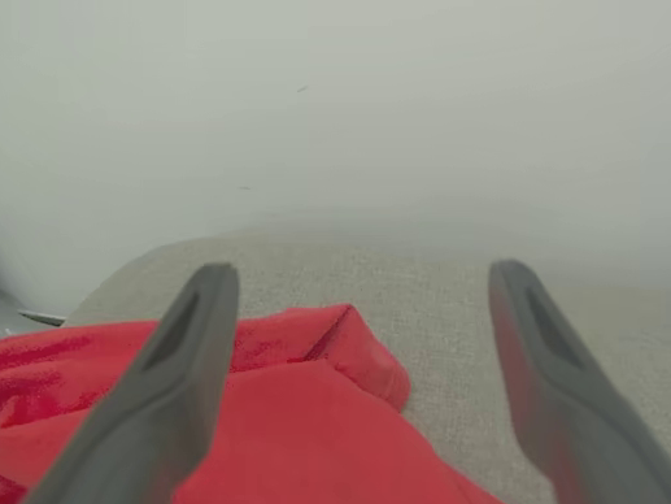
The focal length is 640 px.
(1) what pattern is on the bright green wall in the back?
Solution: the wall isn't green, it's a plain pale grey-white
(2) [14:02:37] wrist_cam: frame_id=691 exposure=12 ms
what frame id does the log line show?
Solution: the log line shows frame id 691.
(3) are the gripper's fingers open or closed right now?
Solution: open, with a wide gap between them
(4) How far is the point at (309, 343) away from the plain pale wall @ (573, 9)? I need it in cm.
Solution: 33.2
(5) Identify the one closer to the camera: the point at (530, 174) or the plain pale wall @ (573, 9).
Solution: plain pale wall @ (573, 9)
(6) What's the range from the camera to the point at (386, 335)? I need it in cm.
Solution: 35.9
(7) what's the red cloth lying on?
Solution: it's lying on a grey-beige fabric surface that looks like part of a couch or cushion.
